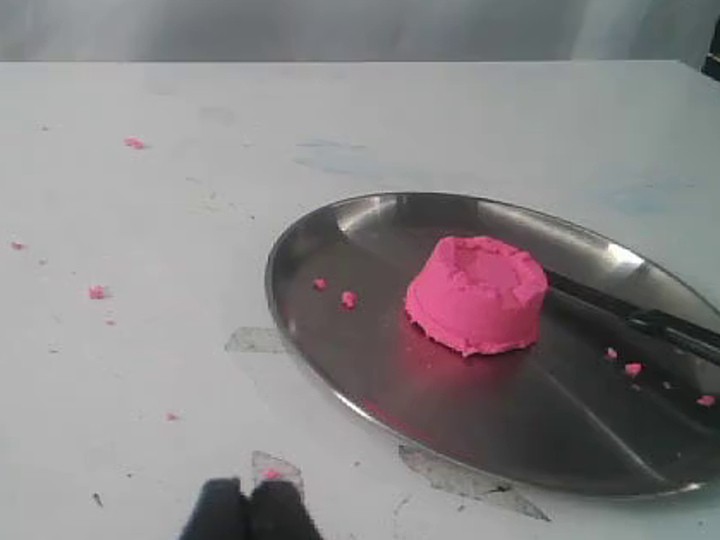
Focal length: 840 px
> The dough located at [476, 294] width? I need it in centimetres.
Width-wise, the dough located at [476, 294] comes in at 6.9 cm.
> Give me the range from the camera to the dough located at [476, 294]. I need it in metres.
From the viewpoint of this photo, the dough located at [476, 294] is 0.420 m away.
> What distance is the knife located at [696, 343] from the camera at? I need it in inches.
Looking through the camera, the knife located at [696, 343] is about 17.1 in away.
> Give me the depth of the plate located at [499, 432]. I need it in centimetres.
The depth of the plate located at [499, 432] is 39.6 cm.
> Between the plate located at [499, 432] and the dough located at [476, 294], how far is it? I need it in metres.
The plate located at [499, 432] lies at a distance from the dough located at [476, 294] of about 0.069 m.
